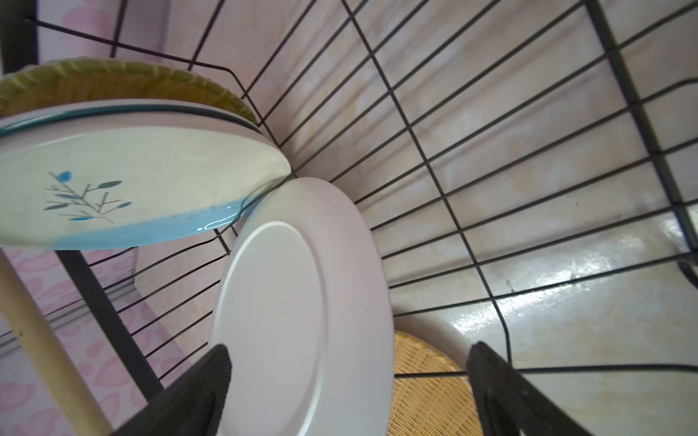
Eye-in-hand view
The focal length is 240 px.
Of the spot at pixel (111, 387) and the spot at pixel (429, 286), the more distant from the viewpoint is the spot at pixel (111, 387).
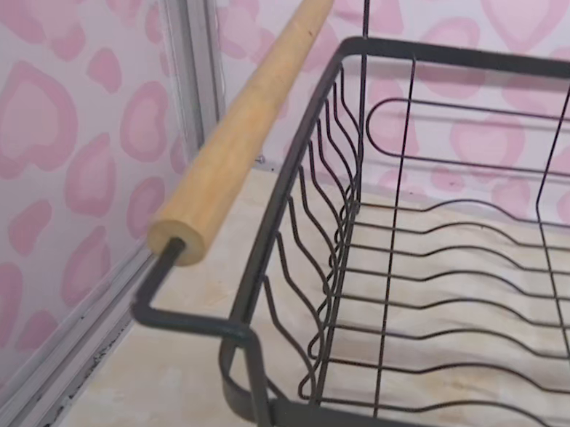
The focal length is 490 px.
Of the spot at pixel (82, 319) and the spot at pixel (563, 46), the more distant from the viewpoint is the spot at pixel (82, 319).
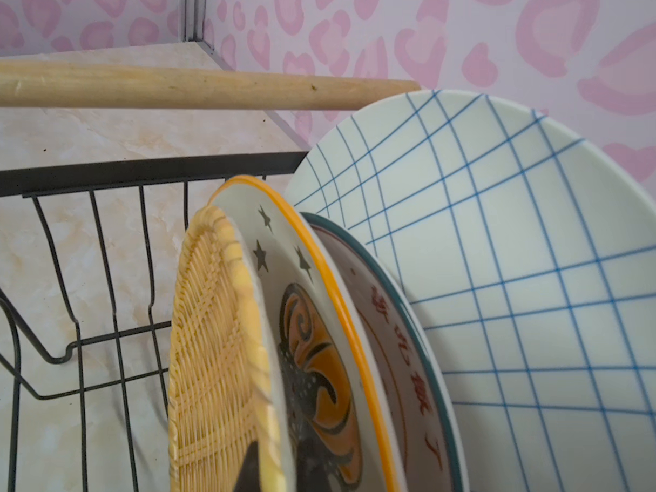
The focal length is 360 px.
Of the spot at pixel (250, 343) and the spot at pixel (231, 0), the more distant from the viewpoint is the spot at pixel (231, 0).
